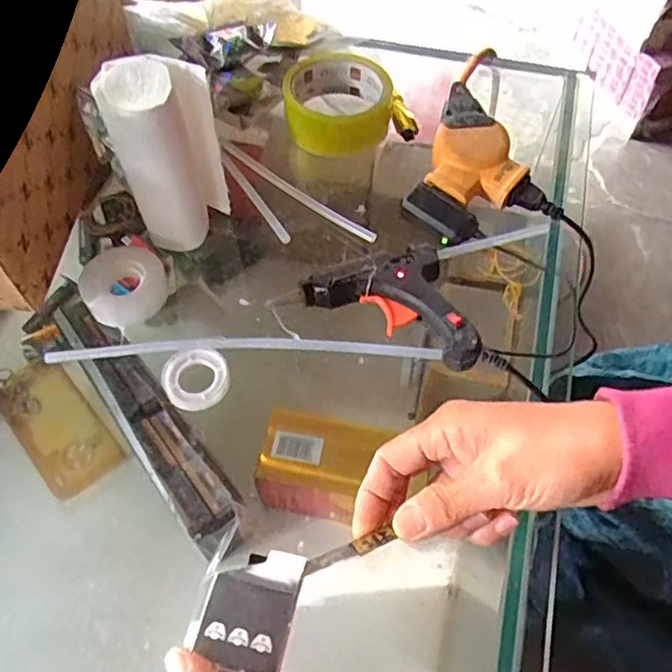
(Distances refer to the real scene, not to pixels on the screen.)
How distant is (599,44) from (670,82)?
237 mm

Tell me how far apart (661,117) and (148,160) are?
1701mm

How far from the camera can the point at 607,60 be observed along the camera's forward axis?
173.2cm

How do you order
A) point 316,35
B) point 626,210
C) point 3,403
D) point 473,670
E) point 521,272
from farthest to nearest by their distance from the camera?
point 626,210 → point 3,403 → point 316,35 → point 473,670 → point 521,272

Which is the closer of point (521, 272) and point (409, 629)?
point (521, 272)

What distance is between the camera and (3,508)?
23.44 inches

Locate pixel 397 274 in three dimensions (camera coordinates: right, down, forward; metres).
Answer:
(0.042, -0.042, 0.433)

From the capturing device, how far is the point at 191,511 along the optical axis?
1.709ft

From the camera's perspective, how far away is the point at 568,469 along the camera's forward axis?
282mm

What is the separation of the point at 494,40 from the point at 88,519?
74.03 inches

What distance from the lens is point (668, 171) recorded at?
5.560 ft

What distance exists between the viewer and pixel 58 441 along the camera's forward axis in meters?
0.62

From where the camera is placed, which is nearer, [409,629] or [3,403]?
[409,629]

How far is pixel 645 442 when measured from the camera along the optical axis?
27.8 centimetres

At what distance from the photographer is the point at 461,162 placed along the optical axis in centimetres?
48.2

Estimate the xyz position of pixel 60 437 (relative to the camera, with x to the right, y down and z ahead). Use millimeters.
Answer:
(-273, 100, 627)

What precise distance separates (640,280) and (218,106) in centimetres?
131.6

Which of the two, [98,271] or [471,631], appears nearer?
[98,271]

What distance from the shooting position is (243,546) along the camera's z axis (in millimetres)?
574

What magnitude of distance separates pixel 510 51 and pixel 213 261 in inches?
62.27

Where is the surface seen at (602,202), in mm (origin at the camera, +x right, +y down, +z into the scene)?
(693, -347, 1644)

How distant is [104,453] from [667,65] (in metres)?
1.57

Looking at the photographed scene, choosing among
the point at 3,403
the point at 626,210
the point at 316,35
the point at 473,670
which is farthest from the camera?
the point at 626,210
